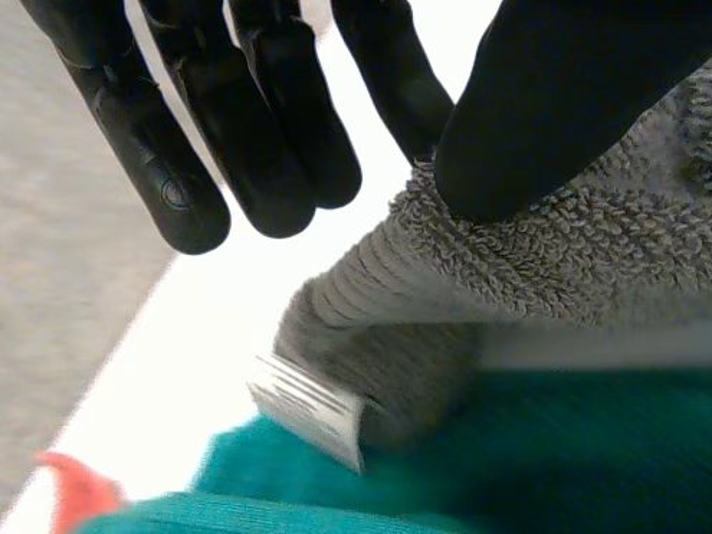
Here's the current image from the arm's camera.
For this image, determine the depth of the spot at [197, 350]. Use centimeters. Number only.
38.2

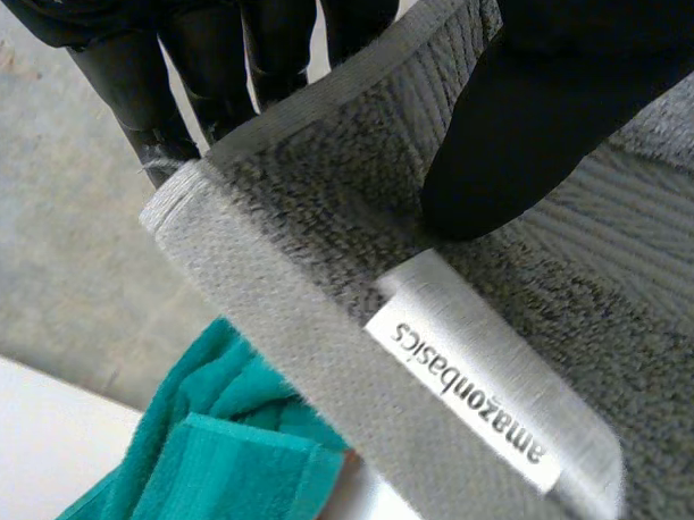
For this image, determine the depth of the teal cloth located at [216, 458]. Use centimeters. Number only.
23.3

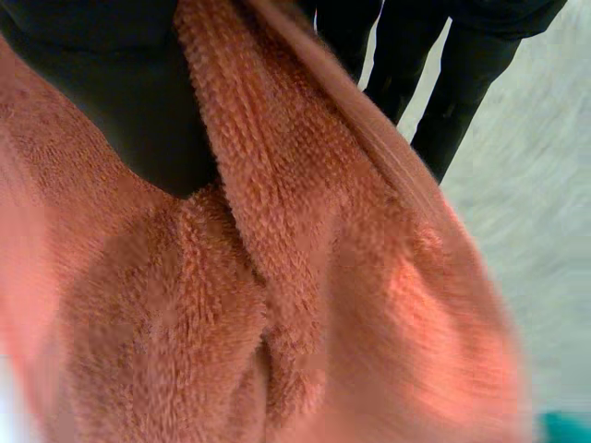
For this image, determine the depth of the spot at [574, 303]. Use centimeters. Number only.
50.3

